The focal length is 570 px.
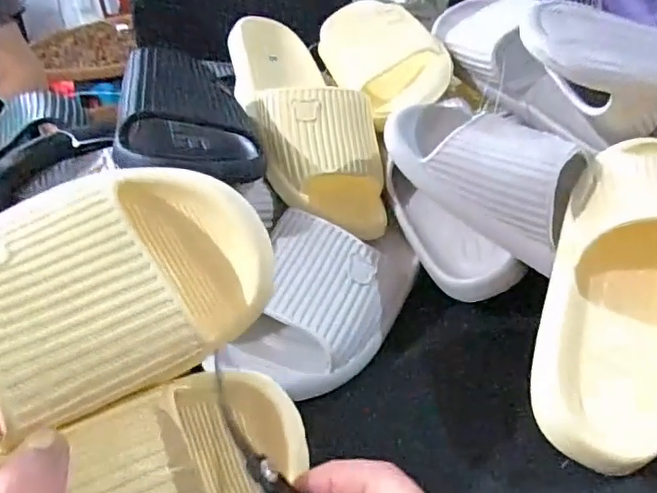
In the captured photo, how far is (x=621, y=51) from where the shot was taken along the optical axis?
1.444 ft

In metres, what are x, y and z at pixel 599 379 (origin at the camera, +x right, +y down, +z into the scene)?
(0.163, 0.080, 0.338)

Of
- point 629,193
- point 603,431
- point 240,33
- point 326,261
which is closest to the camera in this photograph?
point 603,431

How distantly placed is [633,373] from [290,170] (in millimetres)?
293

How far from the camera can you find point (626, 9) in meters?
1.15

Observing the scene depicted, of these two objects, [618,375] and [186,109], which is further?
[186,109]

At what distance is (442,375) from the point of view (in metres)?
0.41

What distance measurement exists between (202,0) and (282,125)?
3.015ft

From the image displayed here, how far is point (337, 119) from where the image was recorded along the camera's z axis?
0.49 m

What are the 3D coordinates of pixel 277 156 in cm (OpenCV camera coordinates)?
(-4.3, -7.6, 48.7)

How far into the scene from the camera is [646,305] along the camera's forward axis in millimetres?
365

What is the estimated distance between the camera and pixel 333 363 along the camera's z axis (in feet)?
1.31

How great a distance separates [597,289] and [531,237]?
5.5 centimetres

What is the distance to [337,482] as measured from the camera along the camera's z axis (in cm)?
22.8

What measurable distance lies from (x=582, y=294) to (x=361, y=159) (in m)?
0.21

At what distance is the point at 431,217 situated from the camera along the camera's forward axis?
50.0 centimetres

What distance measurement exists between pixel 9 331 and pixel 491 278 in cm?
32.6

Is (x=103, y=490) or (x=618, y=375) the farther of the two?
(x=618, y=375)

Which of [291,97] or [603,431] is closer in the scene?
[603,431]

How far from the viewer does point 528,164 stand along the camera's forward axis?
378mm

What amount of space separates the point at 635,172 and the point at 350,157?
0.22 m

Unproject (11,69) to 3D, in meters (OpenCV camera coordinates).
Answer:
(-0.609, -0.340, 1.125)

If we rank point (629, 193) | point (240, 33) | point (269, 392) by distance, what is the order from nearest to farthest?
point (269, 392), point (629, 193), point (240, 33)
